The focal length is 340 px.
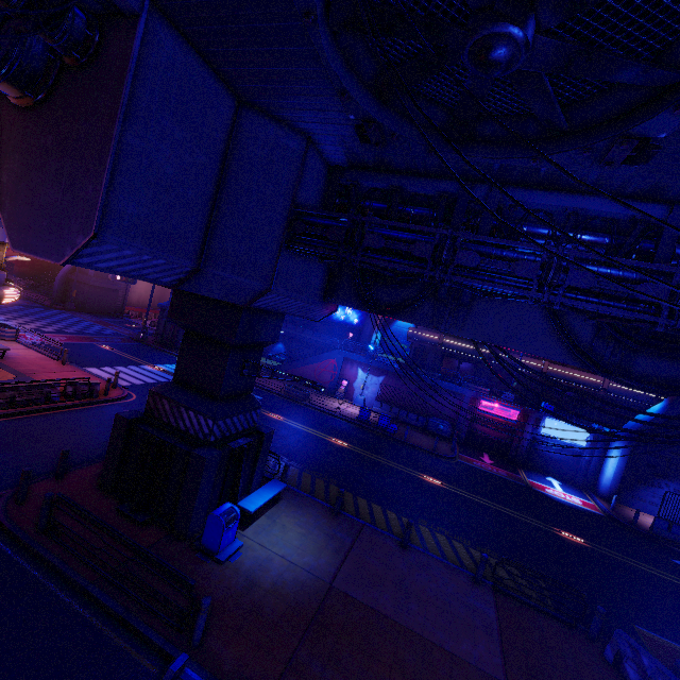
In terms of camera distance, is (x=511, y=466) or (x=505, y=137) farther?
(x=511, y=466)

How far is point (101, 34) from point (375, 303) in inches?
371

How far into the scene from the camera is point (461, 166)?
30.5 feet

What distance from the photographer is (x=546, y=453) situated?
29125 mm

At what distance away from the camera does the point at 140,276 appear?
336 inches

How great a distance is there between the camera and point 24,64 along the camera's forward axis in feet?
22.0

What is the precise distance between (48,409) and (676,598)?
98.4 feet

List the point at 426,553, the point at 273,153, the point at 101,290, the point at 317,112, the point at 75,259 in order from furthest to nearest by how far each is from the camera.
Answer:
the point at 101,290
the point at 426,553
the point at 273,153
the point at 317,112
the point at 75,259

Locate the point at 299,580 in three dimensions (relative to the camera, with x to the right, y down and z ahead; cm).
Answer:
(-122, 715, 1010)

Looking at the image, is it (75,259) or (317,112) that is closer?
(75,259)

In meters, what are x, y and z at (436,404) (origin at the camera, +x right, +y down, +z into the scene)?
(8.97, 6.00, 31.72)

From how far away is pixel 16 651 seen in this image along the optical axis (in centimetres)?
671

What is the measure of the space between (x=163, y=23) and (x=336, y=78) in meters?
4.30

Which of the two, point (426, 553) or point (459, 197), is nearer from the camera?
point (459, 197)

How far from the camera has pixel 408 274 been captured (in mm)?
9922

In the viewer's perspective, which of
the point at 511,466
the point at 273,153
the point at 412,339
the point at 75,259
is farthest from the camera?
the point at 412,339

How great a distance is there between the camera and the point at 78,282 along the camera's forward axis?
146 ft

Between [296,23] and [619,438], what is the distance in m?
13.1

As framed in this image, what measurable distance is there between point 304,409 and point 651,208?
23.9m

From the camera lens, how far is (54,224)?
7004 millimetres

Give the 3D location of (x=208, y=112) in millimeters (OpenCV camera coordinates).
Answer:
(-3199, -5556, 8289)

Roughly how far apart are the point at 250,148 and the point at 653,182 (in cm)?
990

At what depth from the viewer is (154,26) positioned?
262 inches
